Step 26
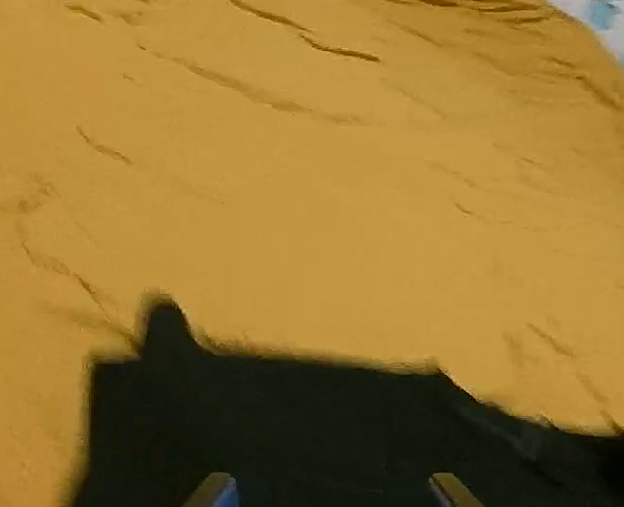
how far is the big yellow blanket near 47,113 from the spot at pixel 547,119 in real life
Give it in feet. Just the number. 4
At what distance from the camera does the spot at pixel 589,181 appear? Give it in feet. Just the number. 4
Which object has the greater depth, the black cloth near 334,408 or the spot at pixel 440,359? spot at pixel 440,359
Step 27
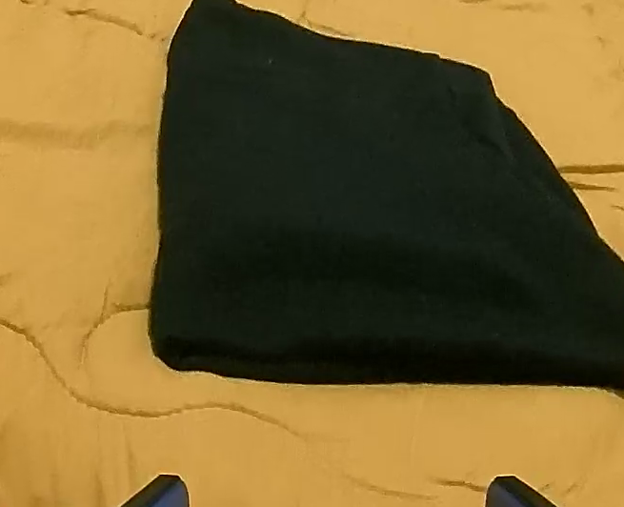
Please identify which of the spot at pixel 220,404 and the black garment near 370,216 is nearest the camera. spot at pixel 220,404
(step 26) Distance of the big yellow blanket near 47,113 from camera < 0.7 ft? No
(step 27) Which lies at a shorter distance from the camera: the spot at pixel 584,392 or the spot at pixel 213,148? spot at pixel 584,392
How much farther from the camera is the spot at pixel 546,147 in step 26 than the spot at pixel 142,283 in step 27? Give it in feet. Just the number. 3
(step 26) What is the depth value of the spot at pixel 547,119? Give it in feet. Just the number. 5
